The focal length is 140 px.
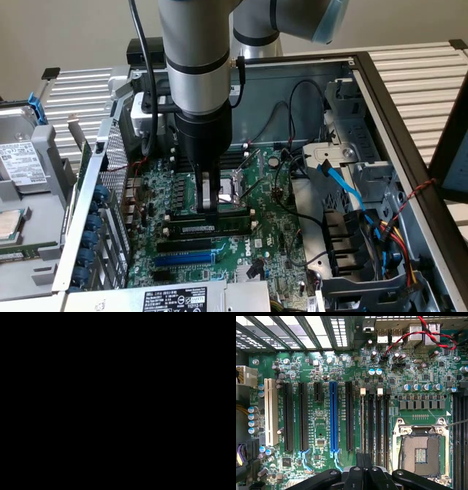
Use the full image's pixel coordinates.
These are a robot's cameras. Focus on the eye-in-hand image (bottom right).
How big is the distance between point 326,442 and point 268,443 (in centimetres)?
7.3

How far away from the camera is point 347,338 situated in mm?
157

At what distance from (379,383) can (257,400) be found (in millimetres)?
166

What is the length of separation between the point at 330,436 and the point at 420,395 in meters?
0.133

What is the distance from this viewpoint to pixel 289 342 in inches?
6.60

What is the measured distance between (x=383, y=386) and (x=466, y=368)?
10.9cm

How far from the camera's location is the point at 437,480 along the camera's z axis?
0.190m

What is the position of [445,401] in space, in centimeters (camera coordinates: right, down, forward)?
(12.6, -0.4, 19.1)

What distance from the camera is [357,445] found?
0.635 ft

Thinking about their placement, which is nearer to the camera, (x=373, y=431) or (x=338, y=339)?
(x=338, y=339)

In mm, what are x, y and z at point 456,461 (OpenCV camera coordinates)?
(142, 77, 192)

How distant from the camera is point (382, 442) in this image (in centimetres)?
19.2

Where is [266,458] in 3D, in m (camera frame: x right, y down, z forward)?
(-0.117, 0.074, 0.194)

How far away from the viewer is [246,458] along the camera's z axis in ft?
0.557

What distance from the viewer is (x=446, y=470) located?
7.56 inches

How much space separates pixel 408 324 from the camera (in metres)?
0.162

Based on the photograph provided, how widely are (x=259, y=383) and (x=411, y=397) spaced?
205mm

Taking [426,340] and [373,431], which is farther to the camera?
[373,431]

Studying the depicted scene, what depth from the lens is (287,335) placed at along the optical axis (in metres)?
0.148

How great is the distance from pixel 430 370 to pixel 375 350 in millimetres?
79
